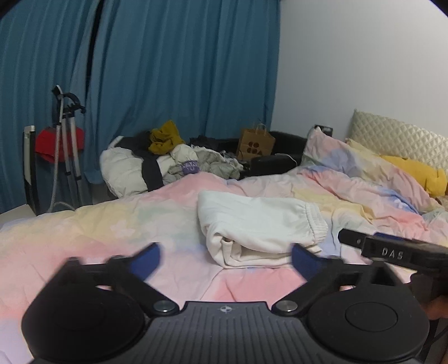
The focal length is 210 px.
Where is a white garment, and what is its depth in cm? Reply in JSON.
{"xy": [252, 244], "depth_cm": 47.3}
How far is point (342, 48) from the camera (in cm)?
126.9
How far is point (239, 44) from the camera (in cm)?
161.2
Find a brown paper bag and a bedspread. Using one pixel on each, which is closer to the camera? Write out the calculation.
Brown paper bag: at (255, 142), depth: about 179.4 cm
Bedspread: at (357, 191), depth: about 86.2 cm
Compare the depths: 86.2 < 179.4
Closer to the camera: bedspread
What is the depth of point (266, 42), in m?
1.703
